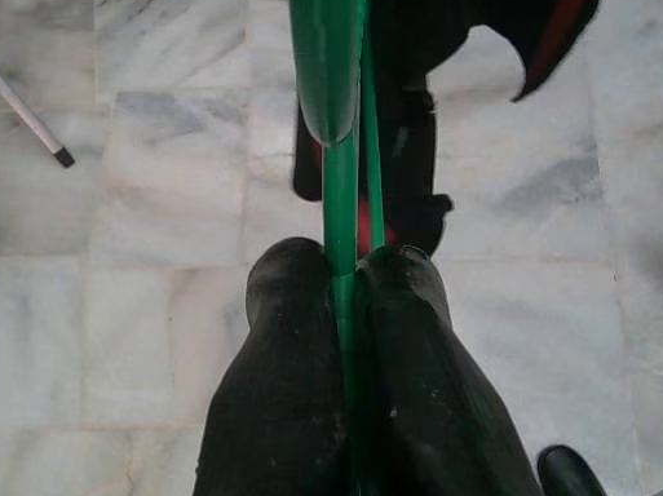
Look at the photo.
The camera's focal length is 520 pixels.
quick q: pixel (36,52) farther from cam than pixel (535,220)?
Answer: Yes
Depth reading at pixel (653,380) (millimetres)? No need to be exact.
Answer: 745
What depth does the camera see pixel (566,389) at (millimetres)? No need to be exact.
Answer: 745
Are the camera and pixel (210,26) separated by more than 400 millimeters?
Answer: Yes
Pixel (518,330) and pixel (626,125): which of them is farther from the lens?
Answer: pixel (626,125)
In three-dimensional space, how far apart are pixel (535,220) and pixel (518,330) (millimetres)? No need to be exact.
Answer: 183
